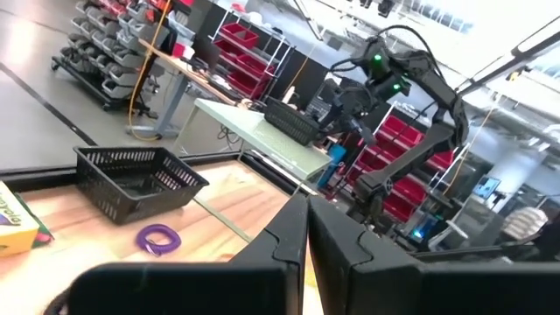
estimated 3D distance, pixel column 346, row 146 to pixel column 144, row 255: 3.87 m
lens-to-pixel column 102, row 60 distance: 2.74 m
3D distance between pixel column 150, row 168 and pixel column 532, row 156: 4.63 m
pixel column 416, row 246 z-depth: 3.60 m
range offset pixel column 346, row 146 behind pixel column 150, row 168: 3.55 m
